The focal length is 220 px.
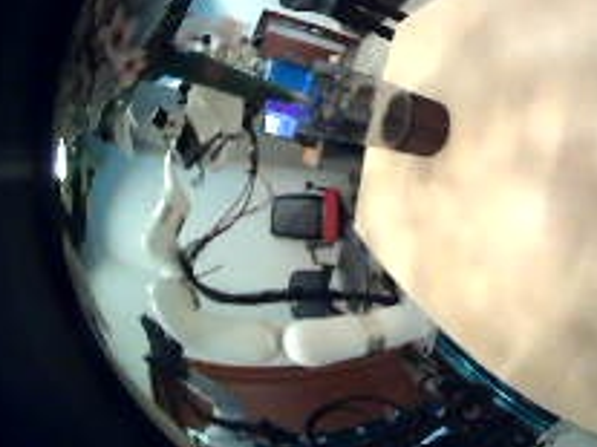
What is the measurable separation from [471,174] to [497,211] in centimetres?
7.8

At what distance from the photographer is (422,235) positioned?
39.1 centimetres

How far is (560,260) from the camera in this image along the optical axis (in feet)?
0.39

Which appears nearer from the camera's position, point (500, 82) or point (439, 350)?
point (500, 82)

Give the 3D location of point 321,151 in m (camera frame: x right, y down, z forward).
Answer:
(0.124, -0.443, 1.383)

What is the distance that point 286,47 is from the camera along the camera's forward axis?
358.7 centimetres

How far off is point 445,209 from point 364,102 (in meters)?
0.23

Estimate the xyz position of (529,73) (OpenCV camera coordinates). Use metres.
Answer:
(0.264, -0.184, 0.113)

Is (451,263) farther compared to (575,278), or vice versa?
(451,263)

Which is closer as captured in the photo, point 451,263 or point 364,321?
point 451,263

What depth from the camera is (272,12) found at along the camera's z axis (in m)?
3.24

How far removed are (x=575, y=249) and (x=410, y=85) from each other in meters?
0.51

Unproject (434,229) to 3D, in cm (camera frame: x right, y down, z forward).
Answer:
(23.7, 2.2, 35.2)

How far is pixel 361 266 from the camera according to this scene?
1363mm

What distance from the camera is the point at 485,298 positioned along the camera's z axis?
23.9 centimetres

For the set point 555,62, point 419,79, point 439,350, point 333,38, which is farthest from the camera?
point 333,38

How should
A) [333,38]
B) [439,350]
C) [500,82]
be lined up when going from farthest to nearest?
[333,38], [439,350], [500,82]

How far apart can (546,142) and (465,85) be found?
0.20 metres

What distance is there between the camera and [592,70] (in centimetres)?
3.0

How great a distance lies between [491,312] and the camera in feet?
0.75

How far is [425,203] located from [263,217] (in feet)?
7.49

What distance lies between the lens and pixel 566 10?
0.074 ft

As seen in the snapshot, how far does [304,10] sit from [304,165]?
1.80 meters
